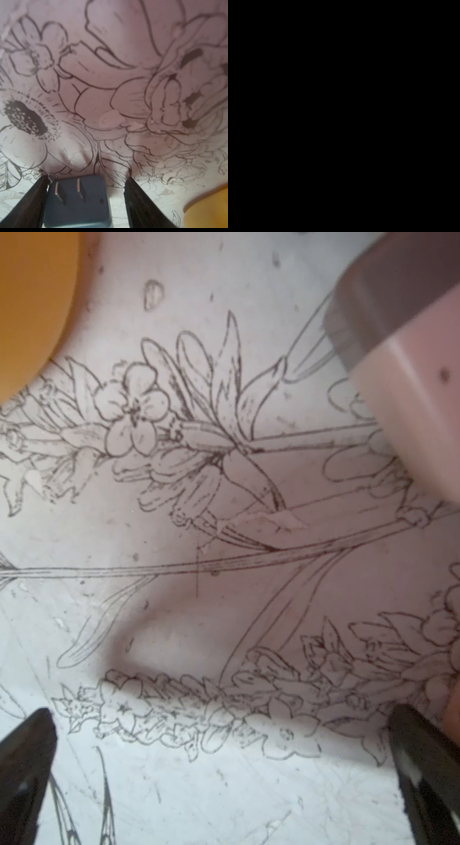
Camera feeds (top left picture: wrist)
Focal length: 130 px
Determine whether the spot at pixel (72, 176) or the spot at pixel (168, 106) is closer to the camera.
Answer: The spot at pixel (168, 106).
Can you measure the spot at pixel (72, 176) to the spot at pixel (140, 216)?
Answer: Around 4.8 cm.
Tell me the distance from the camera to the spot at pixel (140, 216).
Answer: Around 7.4 cm.
